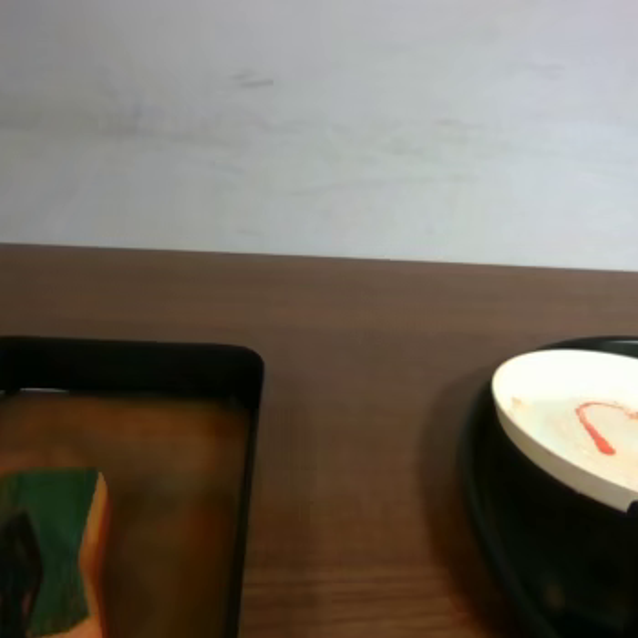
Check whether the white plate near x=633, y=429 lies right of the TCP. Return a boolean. true
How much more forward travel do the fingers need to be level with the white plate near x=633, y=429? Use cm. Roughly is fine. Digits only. 24
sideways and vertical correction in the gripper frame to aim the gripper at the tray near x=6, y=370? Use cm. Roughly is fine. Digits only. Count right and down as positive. (-21, 12)
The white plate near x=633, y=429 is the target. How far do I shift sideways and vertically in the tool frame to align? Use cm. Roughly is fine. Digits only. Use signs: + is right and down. (19, 15)
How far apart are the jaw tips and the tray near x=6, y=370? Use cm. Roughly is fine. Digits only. 35
